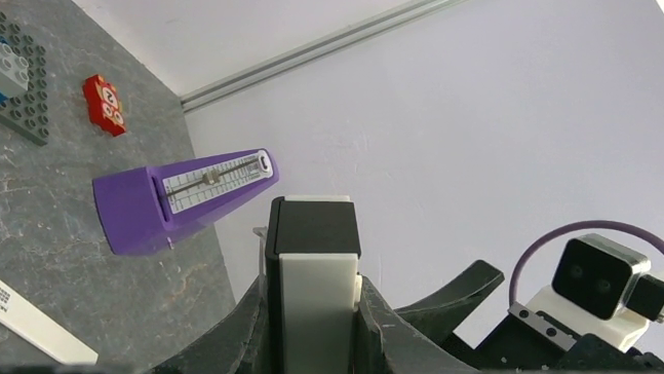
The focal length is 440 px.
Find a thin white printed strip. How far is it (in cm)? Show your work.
Pixel: (17, 308)
Opposite edges: (10, 330), (31, 303)
Span in the image = √((31 - 10)² + (330 - 303)²) = 34 px
Physical span ≈ 2.6 cm
Depth = focal length × physical span / span in the image = 440 × 2.6 / 34 = 33.6 cm
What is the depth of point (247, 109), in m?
0.947
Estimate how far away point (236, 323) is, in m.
0.101
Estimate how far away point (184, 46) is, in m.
0.812
